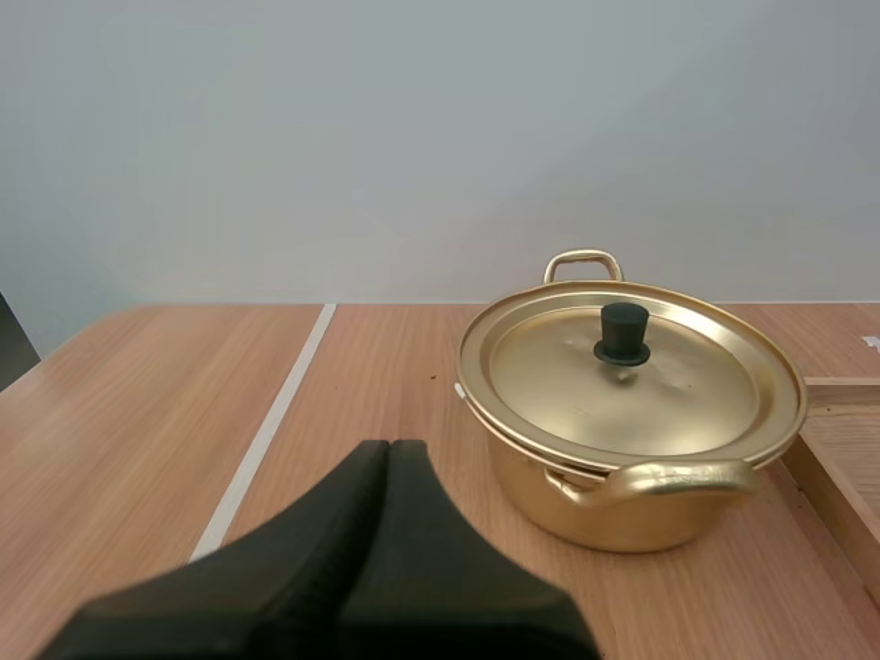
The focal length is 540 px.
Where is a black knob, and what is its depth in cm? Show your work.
Pixel: (622, 334)
Edges: (621, 303), (621, 366)
Apparent span = 366 - 303 = 63 px
True span ≈ 3.2 cm
Distance from the camera = focal length * true span / apparent span = 540 * 3.2 / 63 = 27.4 cm
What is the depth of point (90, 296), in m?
0.518
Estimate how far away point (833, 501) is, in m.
0.264
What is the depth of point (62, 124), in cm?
42.9
